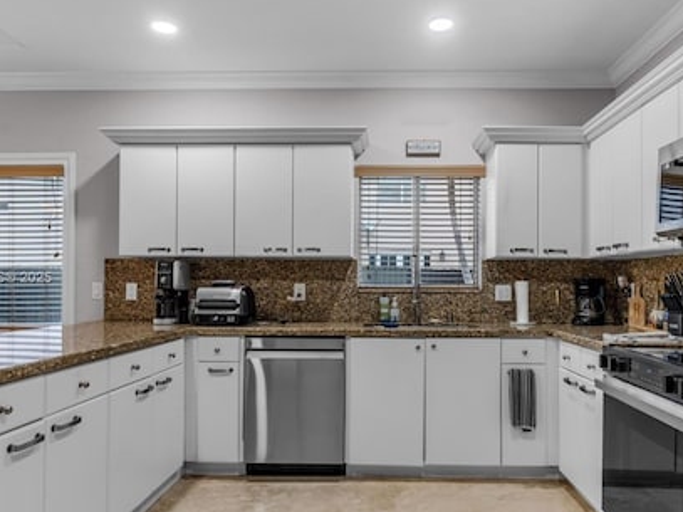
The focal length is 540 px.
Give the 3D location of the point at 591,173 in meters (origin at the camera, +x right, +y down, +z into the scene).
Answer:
(1.66, -0.54, 3.48)

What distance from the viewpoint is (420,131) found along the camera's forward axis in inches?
157

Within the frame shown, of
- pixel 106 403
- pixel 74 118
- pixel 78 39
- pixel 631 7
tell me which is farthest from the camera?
pixel 74 118

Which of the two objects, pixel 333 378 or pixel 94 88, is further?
pixel 94 88

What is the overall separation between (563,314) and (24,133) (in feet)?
13.8

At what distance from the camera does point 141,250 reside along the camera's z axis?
380 centimetres

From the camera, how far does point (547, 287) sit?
3817 millimetres

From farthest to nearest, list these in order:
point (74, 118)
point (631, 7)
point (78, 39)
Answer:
point (74, 118) → point (78, 39) → point (631, 7)

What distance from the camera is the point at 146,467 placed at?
2.79 meters

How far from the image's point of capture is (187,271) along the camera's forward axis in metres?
3.91

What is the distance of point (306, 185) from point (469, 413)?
72.0 inches

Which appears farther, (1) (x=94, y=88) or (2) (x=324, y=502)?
(1) (x=94, y=88)

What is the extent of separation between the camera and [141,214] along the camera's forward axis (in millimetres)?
3800

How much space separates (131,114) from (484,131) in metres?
2.60

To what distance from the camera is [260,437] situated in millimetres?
3316

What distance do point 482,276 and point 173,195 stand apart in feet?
7.38

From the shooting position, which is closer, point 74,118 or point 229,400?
point 229,400

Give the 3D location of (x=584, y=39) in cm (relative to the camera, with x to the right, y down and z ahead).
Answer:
(152, -134, 332)

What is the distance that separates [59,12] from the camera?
3221 mm

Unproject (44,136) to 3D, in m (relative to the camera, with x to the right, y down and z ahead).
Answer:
(-2.21, -0.88, 4.22)

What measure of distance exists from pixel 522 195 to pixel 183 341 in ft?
7.87

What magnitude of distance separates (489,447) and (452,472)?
0.28 metres

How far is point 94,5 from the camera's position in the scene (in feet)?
10.3
